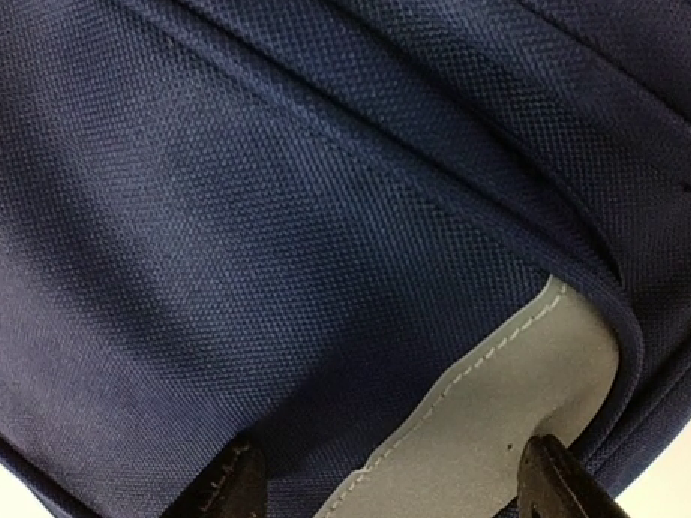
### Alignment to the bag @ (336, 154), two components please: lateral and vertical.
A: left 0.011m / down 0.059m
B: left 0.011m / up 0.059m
B

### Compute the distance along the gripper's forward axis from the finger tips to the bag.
0.012m.

